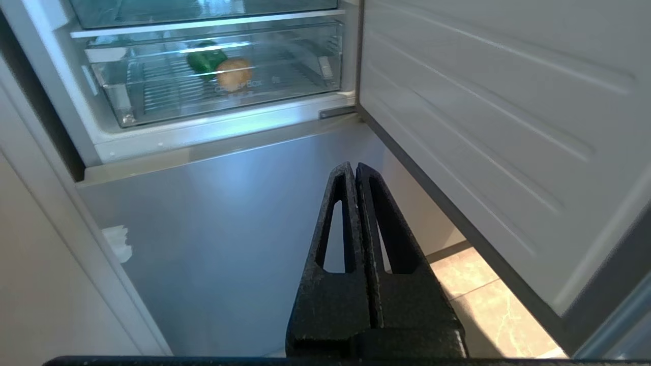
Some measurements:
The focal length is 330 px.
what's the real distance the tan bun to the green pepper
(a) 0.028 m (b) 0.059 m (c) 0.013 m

b

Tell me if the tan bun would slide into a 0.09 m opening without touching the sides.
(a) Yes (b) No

a

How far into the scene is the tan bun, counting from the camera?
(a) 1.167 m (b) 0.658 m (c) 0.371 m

b

